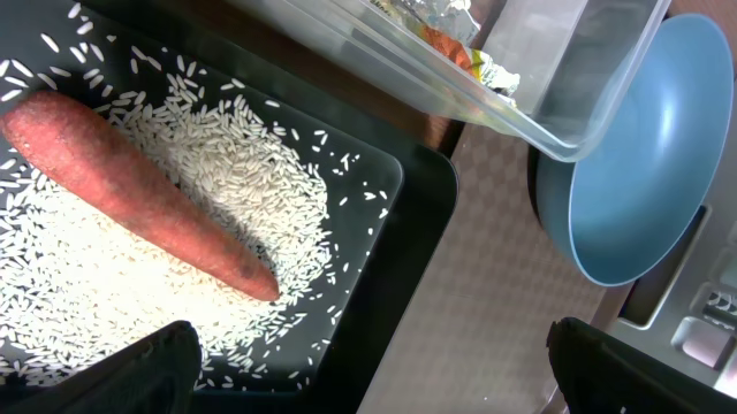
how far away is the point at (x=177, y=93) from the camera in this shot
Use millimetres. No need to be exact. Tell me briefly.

Looks like 161mm.

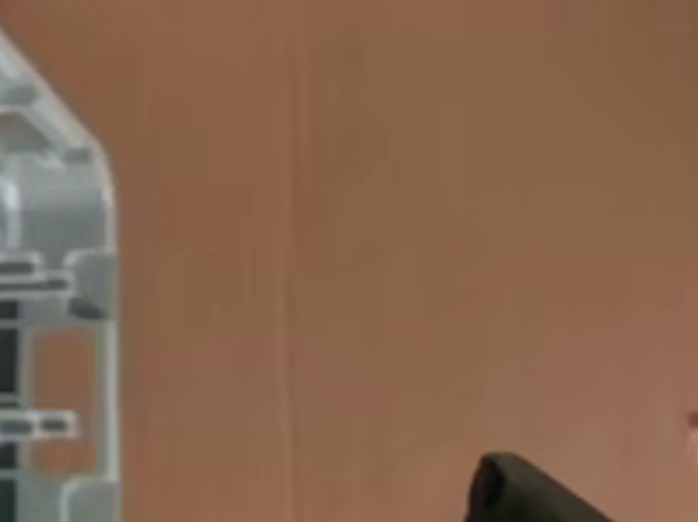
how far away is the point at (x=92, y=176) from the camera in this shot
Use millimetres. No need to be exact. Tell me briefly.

Looks like 469mm.

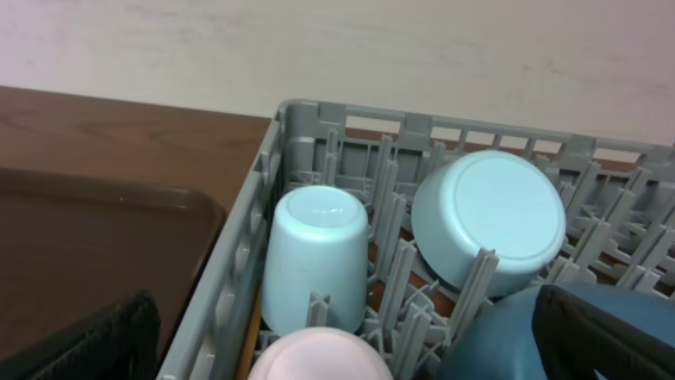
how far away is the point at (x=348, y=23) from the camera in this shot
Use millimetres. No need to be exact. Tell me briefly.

Looks like 537mm.

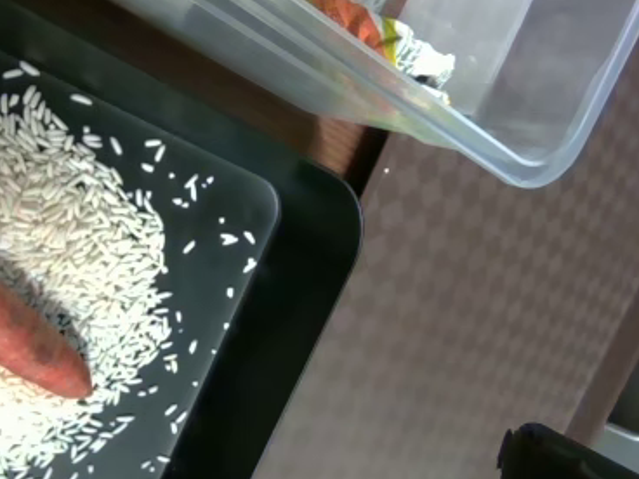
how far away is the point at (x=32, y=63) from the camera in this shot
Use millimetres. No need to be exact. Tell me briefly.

Looks like 161mm.

